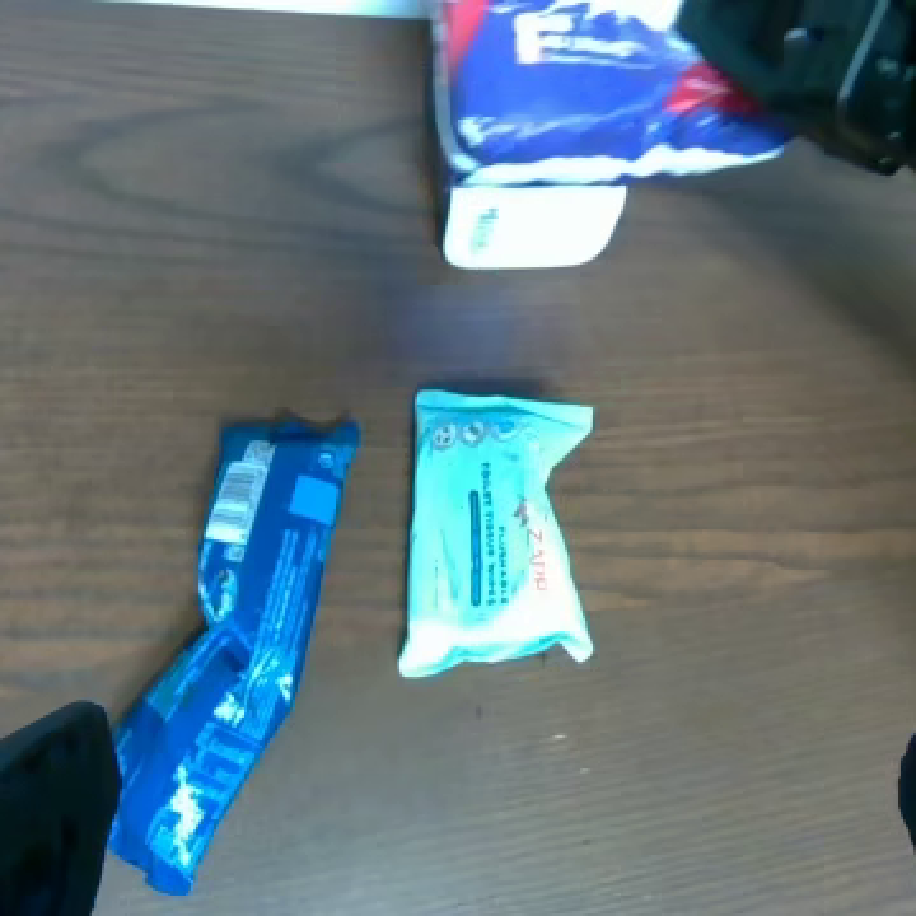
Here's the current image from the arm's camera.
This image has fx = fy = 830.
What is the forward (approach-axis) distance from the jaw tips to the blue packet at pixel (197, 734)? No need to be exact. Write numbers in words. One hundred fifty-eight millimetres
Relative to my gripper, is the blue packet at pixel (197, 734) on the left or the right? Left
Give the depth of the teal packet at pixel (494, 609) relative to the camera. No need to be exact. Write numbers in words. Three hundred forty-two millimetres
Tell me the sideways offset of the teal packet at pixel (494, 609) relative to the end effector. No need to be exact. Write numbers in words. Left four millimetres
